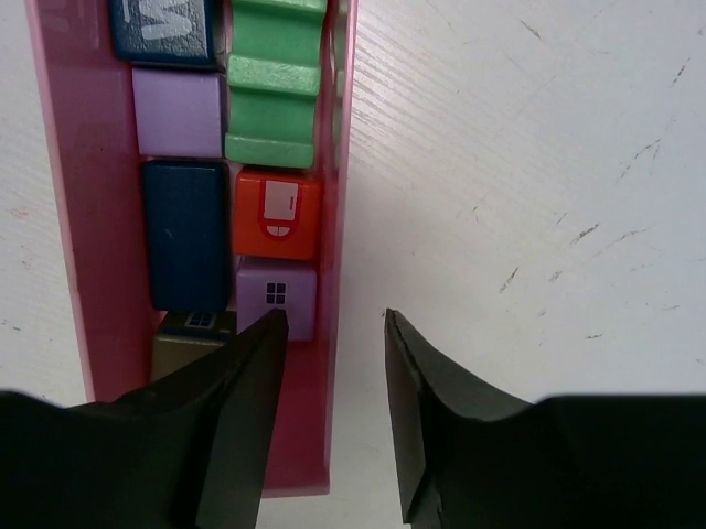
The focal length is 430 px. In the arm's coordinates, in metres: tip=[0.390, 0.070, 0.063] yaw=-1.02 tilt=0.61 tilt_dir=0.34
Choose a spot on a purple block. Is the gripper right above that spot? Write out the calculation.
Purple block: pixel (276, 295)
Where the gripper would land: (335, 319)
Offset right in the image ≈ -0.020 m
Offset up in the image ≈ 0.002 m
Image right, in the arm's axes = (cos(yaw), sin(yaw)) = (cos(-1.02), sin(-1.02)) = (0.523, -0.852)
Image up, in the arm's axes = (-sin(yaw), cos(yaw)) = (0.852, 0.523)
Move = offset right × image right + offset up × image up = -0.020 × (0.523, -0.852) + 0.002 × (0.852, 0.523) = (-0.009, 0.018) m
Goal = tip + move = (0.390, 0.070) + (-0.009, 0.018) = (0.381, 0.088) m
Distance to move = √((-0.009)² + 0.018²) = 0.02012 m
Lined up (within 0.02 m)? 0.02012 ≥ 0.02, so no
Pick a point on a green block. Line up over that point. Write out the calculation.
Green block: pixel (274, 83)
Where the gripper would land: (335, 319)
Offset right in the image ≈ -0.018 m
Offset up in the image ≈ 0.077 m
Image right, in the arm's axes = (cos(yaw), sin(yaw)) = (cos(-1.02), sin(-1.02)) = (0.523, -0.852)
Image up, in the arm's axes = (-sin(yaw), cos(yaw)) = (0.852, 0.523)
Move = offset right × image right + offset up × image up = -0.018 × (0.523, -0.852) + 0.077 × (0.852, 0.523) = (0.056, 0.056) m
Goal = tip + move = (0.390, 0.070) + (0.056, 0.056) = (0.446, 0.126) m
Distance to move = √(0.056² + 0.056²) = 0.079 m
Already lined up (within 0.02 m)? 0.079 ≥ 0.02, so no
